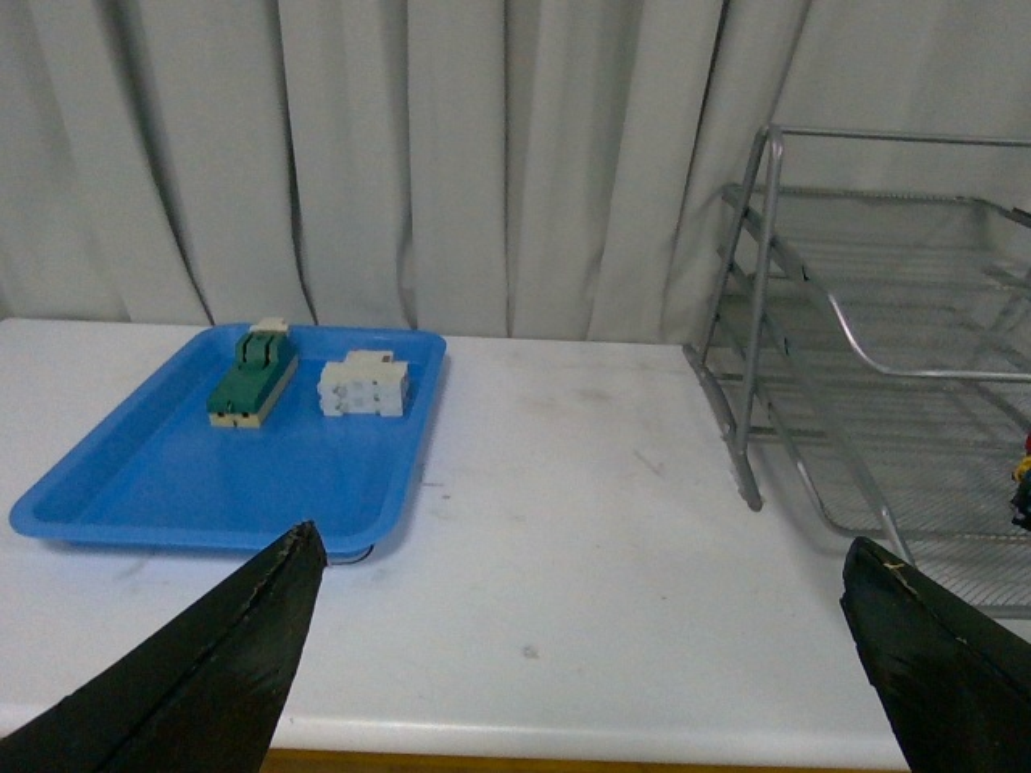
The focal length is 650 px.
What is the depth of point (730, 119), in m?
0.584
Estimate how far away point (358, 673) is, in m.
0.368
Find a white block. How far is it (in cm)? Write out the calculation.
Position in the image: (364, 388)
Edges: (319, 382), (406, 384)
Apparent size = √((406 − 319)² + (384 − 382)²) = 87 px
True size ≈ 7.9 cm
Depth = focal length × true size / apparent size = 650 × 7.9 / 87 = 59.0 cm
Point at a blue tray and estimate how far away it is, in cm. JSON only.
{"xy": [144, 483], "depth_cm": 50.9}
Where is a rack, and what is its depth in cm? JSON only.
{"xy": [757, 324], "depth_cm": 49.0}
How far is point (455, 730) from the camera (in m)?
0.343
